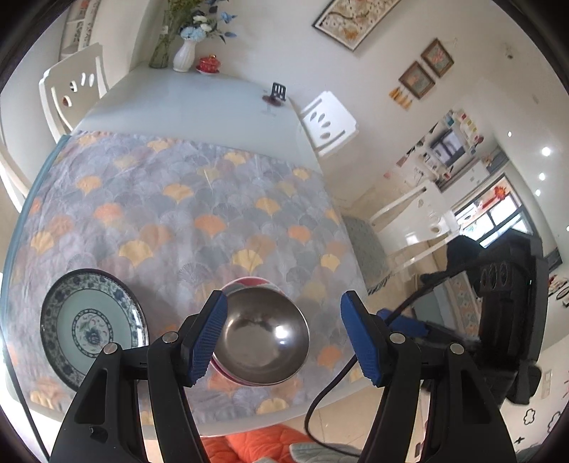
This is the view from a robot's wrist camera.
Q: Range to the spot at pixel (209, 66) in cm? Return JSON.
A: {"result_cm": 69.1}
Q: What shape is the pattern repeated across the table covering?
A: It is a repeating pattern of rounded, scallop-like shapes.
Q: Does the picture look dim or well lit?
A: The room looks bright and well lit.
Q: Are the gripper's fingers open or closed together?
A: Open, spread apart
